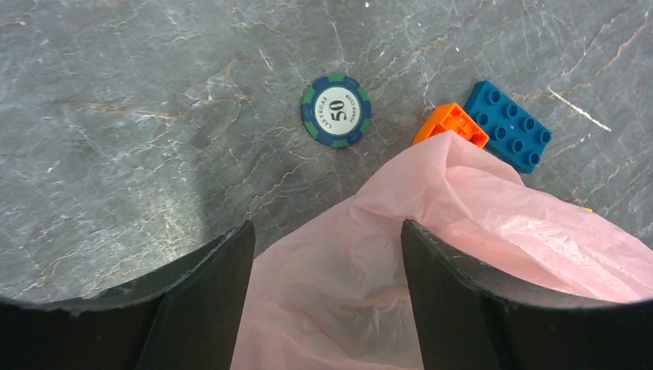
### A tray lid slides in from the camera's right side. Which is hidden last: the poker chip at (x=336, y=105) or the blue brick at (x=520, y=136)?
the poker chip

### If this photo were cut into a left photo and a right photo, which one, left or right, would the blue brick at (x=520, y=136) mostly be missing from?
left

